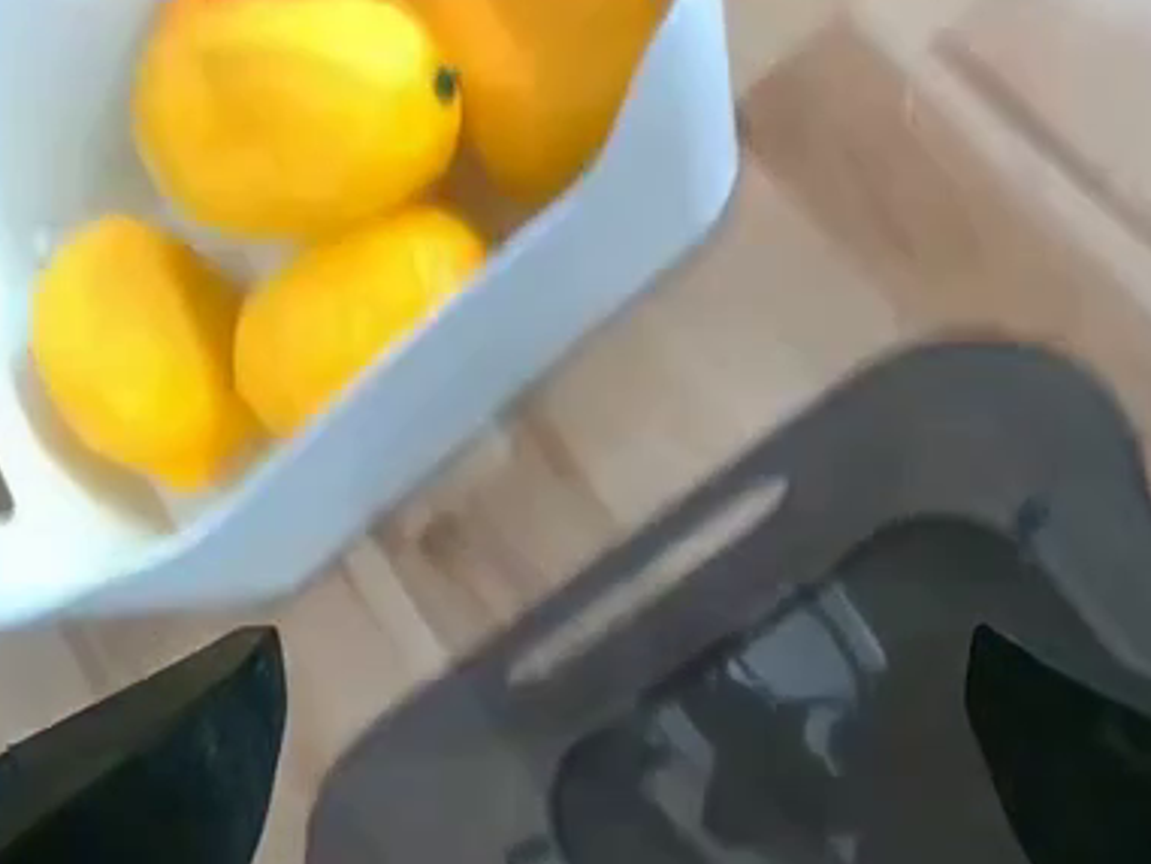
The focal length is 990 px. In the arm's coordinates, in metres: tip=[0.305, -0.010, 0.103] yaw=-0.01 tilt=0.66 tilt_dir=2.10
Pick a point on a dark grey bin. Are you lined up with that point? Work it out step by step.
Dark grey bin: pixel (777, 744)
Where the gripper would land if lowered straight down: (804, 681)
Gap right in the image ~ -0.006 m
Gap up in the image ~ -0.013 m
Image right, in the arm's axes = (cos(yaw), sin(yaw)) = (cos(-0.01), sin(-0.01)) = (1.000, -0.010)
Image up, in the arm's axes = (-sin(yaw), cos(yaw)) = (0.010, 1.000)
Move = gap right * image right + gap up * image up = -0.006 * (1.000, -0.010) + (-0.013) * (0.010, 1.000) = (-0.006, -0.013) m
Target = tip + move = (0.305, -0.010) + (-0.006, -0.013) = (0.299, -0.023) m
Distance to move = sqrt((-0.006)**2 + (-0.013)**2) = 0.014 m
Lined up (within 0.02 m)? 0.014 < 0.02, so yes
